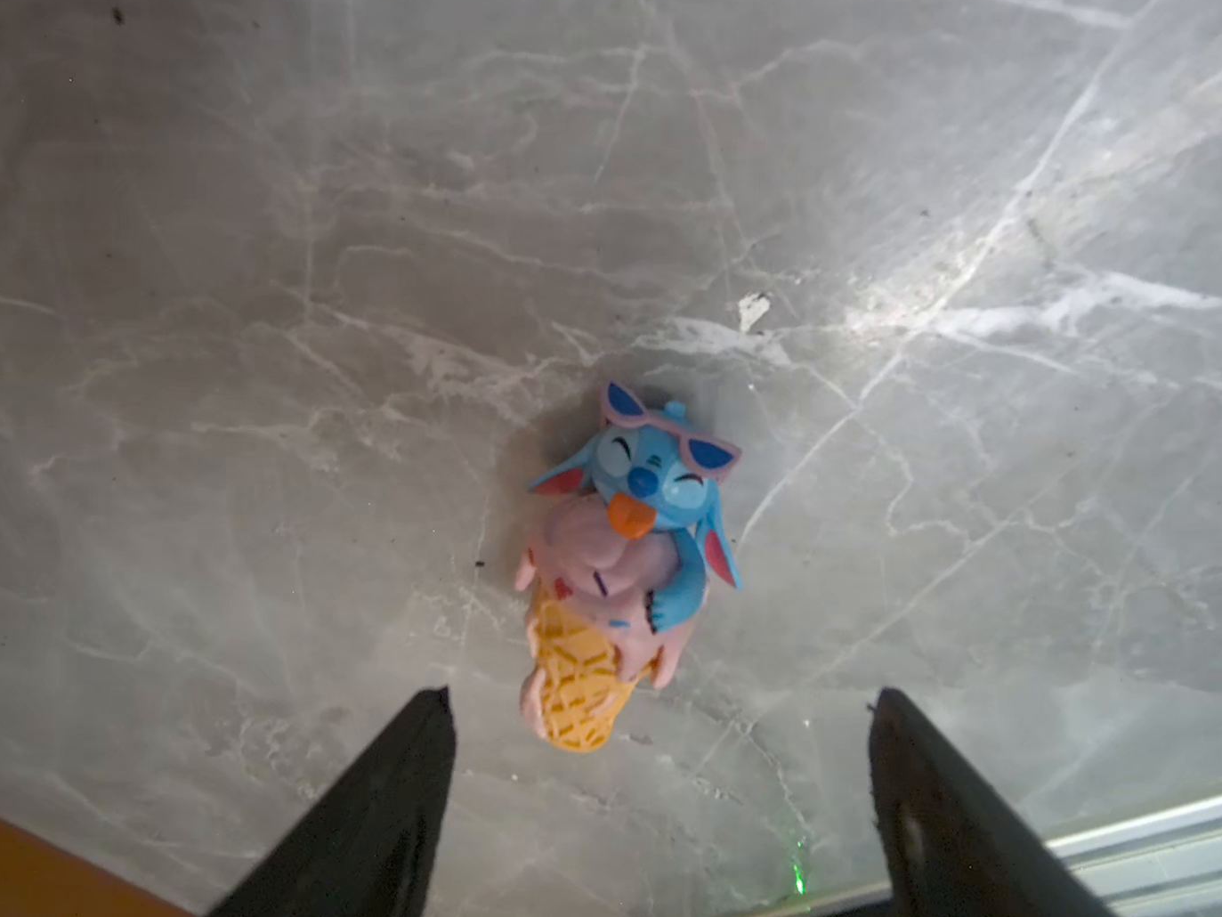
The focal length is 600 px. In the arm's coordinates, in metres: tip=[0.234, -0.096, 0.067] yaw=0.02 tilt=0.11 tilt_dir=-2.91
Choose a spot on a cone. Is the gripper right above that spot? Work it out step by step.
Cone: pixel (623, 563)
Where the gripper would land: (677, 607)
Gap right in the picture ≈ -0.011 m
Gap up in the picture ≈ 0.007 m
Picture right, in the arm's axes = (cos(yaw), sin(yaw)) = (cos(0.02), sin(0.02)) = (1.000, 0.020)
Picture up, in the arm's axes = (-sin(yaw), cos(yaw)) = (-0.020, 1.000)
Move = gap right * picture right + gap up * picture up = -0.011 * (1.000, 0.020) + 0.007 * (-0.020, 1.000) = (-0.011, 0.007) m
New position = tip + move = (0.234, -0.096) + (-0.011, 0.007) = (0.223, -0.089) m
Distance to move = sqrt((-0.011)^2 + 0.007^2) = 0.013 m
Lined up (within 0.02 m)? 0.013 < 0.02, so yes
